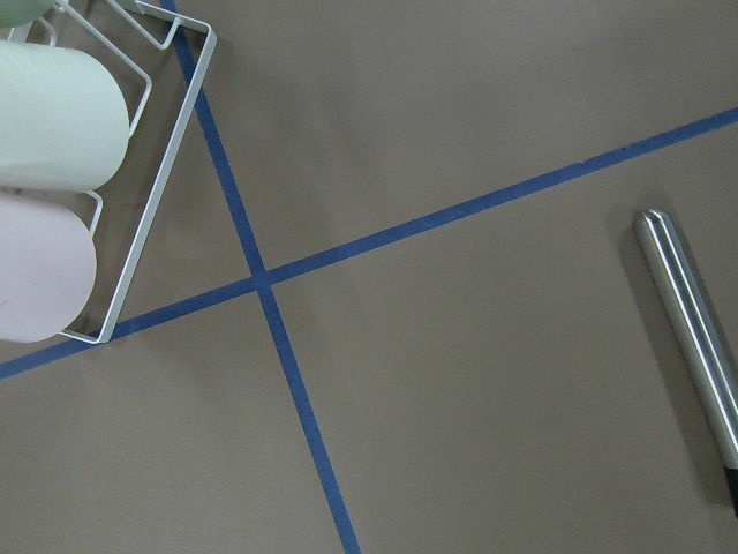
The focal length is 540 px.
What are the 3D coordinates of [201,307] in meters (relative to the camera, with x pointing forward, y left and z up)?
(0.361, 0.113, -0.018)

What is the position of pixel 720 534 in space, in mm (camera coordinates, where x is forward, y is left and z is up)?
(353, -233, -169)

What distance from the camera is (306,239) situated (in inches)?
14.35

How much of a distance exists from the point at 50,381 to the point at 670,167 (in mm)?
445

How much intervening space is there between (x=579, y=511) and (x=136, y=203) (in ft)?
1.19

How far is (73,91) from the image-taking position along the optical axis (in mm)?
256

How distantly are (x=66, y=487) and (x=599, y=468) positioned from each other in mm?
353

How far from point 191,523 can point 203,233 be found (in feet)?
0.63

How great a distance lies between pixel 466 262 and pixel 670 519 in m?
0.22

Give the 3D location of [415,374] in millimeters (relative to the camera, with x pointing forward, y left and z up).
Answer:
(359, -31, -63)

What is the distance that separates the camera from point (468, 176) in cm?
36.8

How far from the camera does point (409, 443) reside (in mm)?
356

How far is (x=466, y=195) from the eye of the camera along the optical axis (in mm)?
367

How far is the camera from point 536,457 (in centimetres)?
35.6

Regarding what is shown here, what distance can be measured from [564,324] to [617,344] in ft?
0.12

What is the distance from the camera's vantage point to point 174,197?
365mm

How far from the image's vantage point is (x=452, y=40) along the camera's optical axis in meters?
0.37

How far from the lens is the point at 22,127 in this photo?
233 mm
